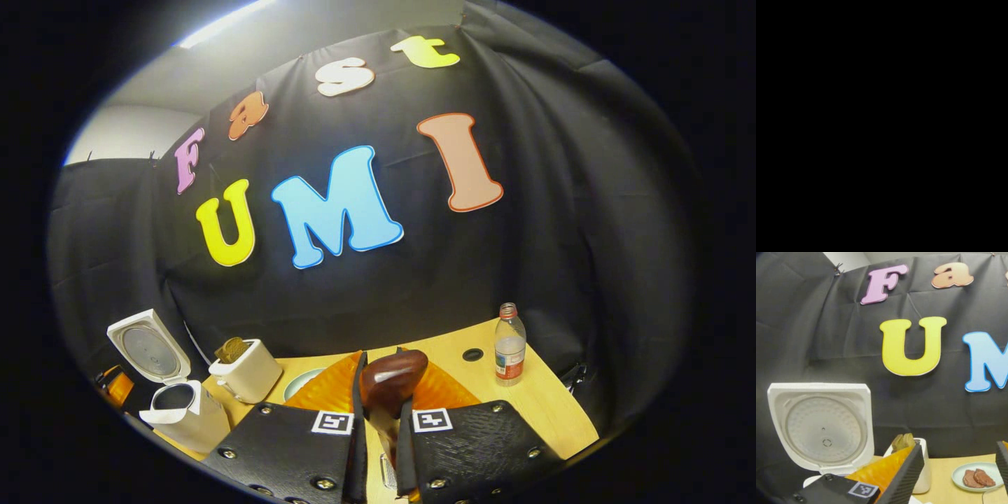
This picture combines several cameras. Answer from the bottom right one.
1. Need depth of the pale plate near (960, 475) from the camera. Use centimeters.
about 52.7cm
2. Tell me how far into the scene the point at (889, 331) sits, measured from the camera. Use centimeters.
about 85.0cm
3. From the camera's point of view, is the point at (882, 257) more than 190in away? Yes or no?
no
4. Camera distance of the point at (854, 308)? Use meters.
about 0.978m
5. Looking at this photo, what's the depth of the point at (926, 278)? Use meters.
about 0.821m
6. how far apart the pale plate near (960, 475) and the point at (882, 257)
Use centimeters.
about 302.0cm
